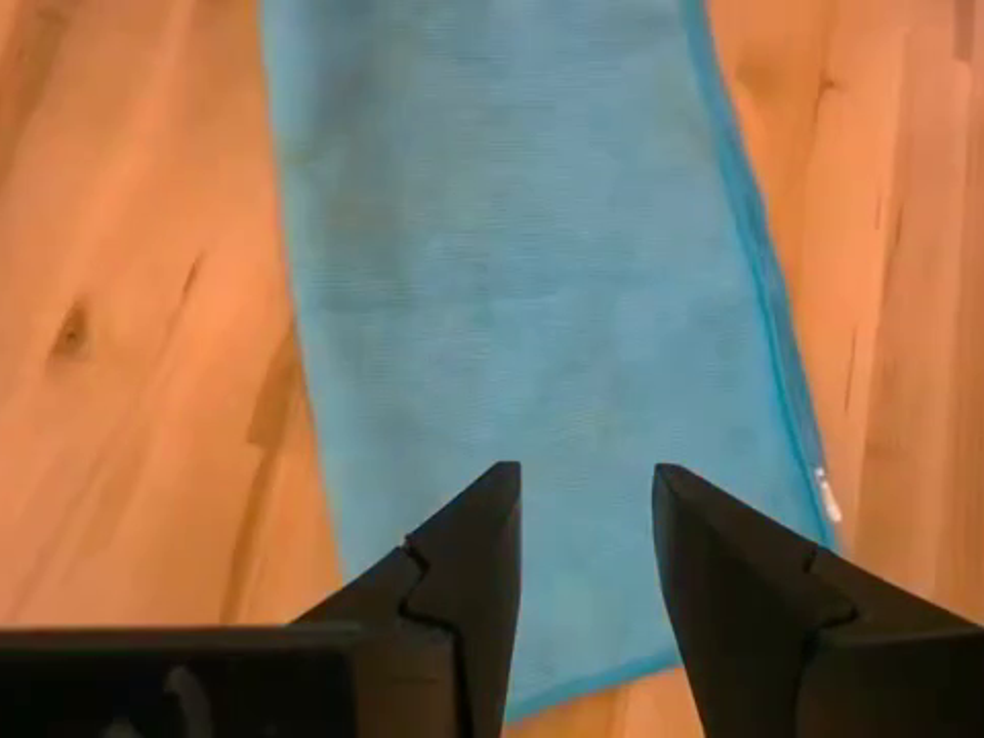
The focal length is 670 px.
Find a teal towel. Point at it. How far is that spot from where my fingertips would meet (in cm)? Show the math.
Where the fingertips would meet: pixel (589, 491), depth: about 11.0 cm
Teal towel: pixel (538, 279), depth: about 26.0 cm
Ahead = object depth - fingertip depth = 26.0 - 11.0 = 15.0 cm
Right of the fingertips: about -0.6 cm
Down from the fingertips: about -5.7 cm
Distance = sqrt(ahead^2 + right^2 + down^2) = sqrt(15.0^2 + (-0.6)^2 + (-5.7)^2) = 16.1 cm
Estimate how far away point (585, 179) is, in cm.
27.4
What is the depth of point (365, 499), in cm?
22.9
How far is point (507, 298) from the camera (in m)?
0.255
